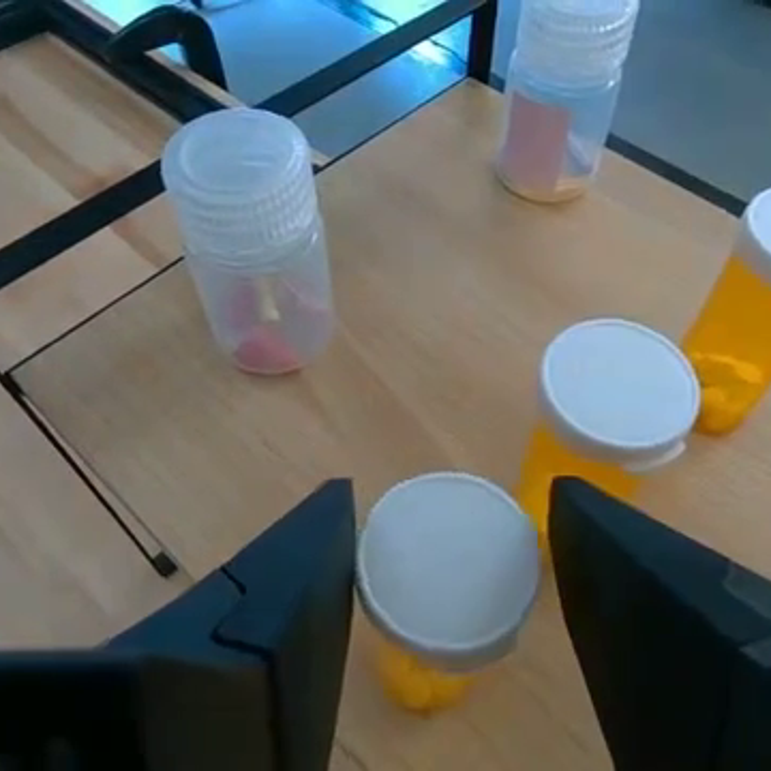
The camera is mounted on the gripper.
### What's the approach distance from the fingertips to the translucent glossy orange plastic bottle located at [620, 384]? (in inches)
0.4 in

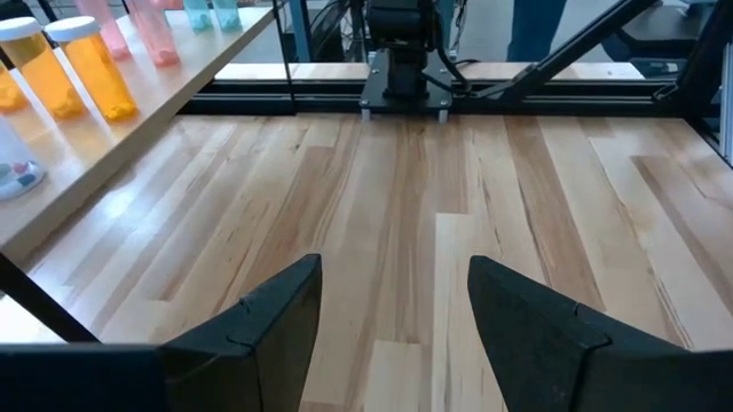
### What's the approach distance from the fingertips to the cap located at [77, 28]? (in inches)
5.8 in

